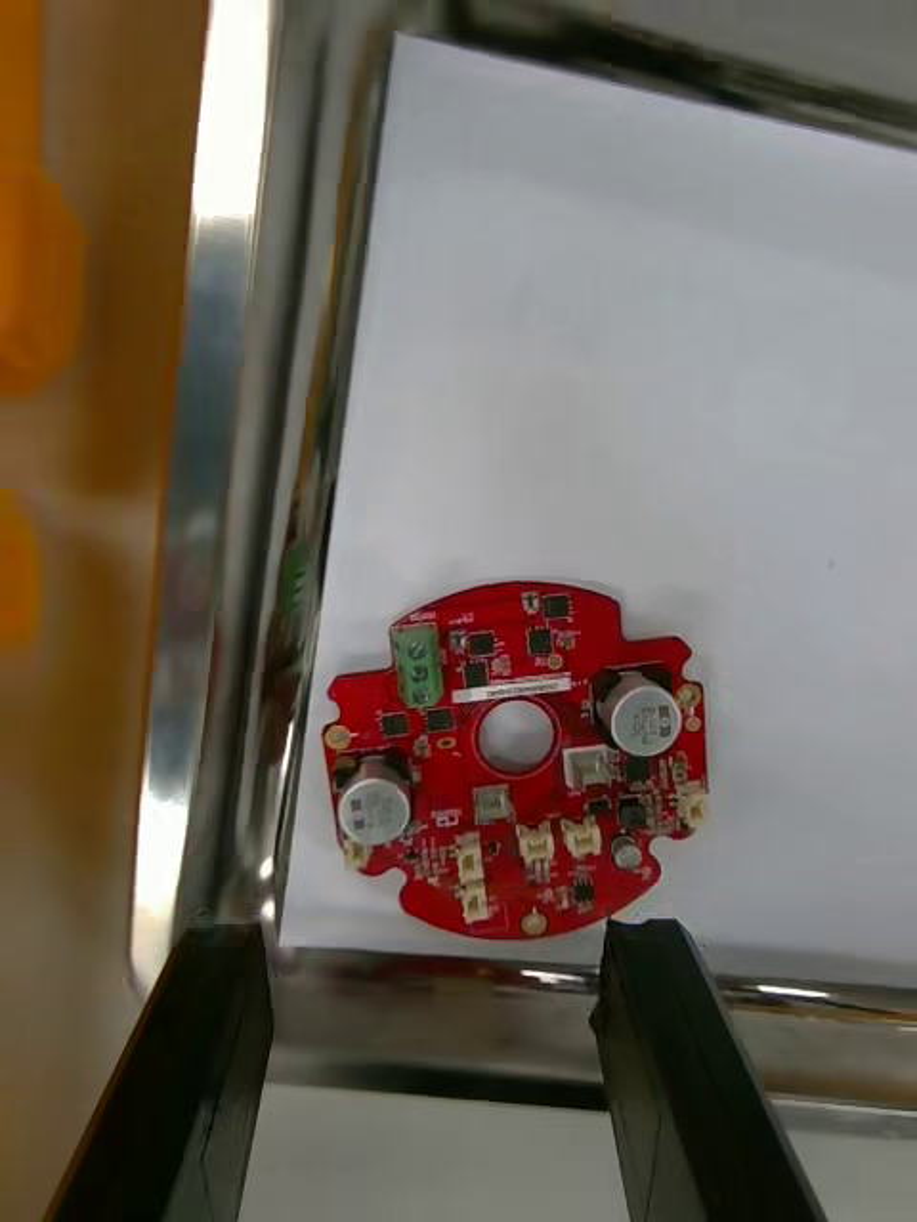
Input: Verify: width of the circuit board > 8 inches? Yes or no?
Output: No
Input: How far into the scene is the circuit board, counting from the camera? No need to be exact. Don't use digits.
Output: Seven inches
